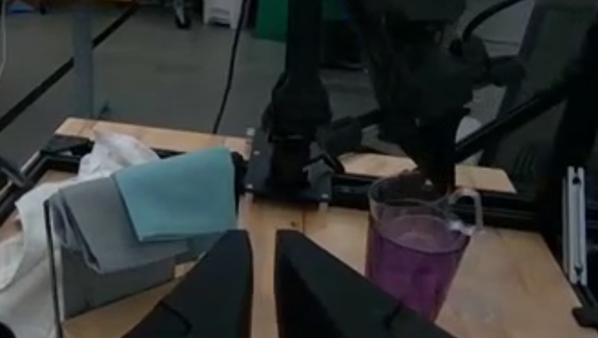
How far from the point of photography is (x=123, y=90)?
12.166 ft

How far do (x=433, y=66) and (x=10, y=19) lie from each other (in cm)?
518.1

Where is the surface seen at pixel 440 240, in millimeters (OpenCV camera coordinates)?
(121, 62, 537)

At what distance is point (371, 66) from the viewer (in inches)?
21.04

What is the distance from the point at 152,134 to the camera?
3.364 ft

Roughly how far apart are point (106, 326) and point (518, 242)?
0.587 meters

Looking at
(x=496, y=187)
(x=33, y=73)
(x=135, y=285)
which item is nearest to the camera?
(x=135, y=285)

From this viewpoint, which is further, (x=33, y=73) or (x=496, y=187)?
(x=33, y=73)

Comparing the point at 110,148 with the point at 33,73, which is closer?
the point at 110,148

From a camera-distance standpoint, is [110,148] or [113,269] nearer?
[113,269]

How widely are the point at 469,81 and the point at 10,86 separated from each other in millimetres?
3692

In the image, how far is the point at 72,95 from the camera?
356.9 centimetres

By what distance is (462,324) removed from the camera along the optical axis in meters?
0.699

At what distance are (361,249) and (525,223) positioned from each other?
0.866ft

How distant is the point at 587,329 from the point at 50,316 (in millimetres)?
599

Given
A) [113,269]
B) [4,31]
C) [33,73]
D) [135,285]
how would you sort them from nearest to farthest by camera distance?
[113,269] → [135,285] → [33,73] → [4,31]

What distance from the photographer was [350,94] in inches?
131.06

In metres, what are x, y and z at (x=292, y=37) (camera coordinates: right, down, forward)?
(-0.011, -0.173, 0.781)

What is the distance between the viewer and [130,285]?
0.594m

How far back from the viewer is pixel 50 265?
54.5 cm

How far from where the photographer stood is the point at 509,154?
1.093m

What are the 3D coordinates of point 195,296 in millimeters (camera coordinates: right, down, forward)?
(-13, 16, 75)

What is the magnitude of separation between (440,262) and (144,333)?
0.496 meters
